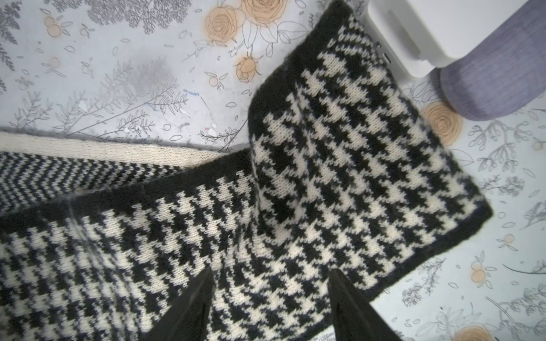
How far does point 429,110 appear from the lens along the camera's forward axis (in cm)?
16.7

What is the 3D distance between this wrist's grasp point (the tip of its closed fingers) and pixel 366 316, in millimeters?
44

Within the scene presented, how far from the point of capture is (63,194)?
0.570ft

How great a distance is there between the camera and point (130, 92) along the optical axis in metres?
0.167

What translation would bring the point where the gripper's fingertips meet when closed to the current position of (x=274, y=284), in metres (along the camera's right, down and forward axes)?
(0.003, 0.041, 0.069)

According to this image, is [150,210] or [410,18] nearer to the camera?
[410,18]

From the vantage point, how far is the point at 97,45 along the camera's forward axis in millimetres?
164

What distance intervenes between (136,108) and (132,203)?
7.7cm

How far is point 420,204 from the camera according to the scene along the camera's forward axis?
16.0 cm

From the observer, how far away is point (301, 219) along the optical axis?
15.6 centimetres

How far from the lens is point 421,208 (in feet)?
0.525

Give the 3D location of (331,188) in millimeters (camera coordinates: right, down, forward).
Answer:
(51, 14, 159)

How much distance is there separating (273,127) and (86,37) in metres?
0.178

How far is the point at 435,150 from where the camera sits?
0.516 feet

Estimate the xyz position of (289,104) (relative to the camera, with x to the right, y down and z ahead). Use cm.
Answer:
(1.4, -4.6, 14.2)

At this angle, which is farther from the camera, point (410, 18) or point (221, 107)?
point (221, 107)

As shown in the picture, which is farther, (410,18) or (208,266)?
(208,266)

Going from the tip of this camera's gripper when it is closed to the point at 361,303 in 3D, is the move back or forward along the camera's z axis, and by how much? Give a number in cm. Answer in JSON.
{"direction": "back", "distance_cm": 2.4}

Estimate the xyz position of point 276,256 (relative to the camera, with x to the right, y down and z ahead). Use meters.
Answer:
(0.005, 0.067, 0.160)

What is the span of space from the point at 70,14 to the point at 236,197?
202 millimetres

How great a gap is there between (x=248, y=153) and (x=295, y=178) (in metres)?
0.044

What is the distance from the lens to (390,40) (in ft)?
0.460

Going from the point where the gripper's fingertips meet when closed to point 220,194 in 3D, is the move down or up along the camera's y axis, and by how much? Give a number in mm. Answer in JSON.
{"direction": "up", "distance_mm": 32}

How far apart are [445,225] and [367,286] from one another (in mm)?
82

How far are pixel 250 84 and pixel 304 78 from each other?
46 millimetres
